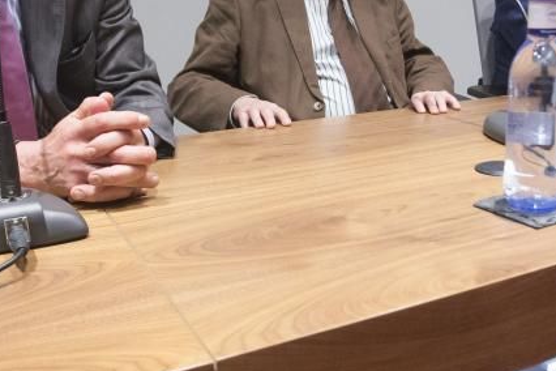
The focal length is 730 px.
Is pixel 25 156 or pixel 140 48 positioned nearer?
pixel 25 156

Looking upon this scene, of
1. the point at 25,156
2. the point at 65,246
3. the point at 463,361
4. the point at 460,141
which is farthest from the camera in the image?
the point at 460,141

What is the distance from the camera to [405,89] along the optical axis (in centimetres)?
192

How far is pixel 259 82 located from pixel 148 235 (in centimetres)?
110

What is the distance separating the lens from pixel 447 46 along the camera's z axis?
317cm

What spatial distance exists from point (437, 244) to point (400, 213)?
11 cm

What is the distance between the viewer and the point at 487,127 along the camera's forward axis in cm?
122

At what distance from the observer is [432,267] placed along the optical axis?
69cm

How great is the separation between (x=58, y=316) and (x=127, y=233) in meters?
0.21

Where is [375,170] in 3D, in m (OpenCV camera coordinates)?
(0.14, -0.02, 1.04)

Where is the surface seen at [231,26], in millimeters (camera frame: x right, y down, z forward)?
(-114, -406, 1865)

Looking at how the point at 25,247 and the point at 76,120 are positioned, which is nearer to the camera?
the point at 25,247

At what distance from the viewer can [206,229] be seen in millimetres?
827

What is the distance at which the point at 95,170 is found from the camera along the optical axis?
898mm

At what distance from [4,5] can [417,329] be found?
36.9 inches

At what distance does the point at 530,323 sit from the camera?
0.69 meters

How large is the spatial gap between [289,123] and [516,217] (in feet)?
2.28

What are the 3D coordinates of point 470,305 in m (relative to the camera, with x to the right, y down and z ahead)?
(0.17, 0.11, 0.65)

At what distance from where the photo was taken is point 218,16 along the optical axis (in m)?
1.88

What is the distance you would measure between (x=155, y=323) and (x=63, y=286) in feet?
0.40

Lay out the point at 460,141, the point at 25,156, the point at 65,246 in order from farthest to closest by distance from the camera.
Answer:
the point at 460,141 > the point at 25,156 > the point at 65,246

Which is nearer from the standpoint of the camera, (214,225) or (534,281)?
(534,281)

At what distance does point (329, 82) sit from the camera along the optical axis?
189 cm
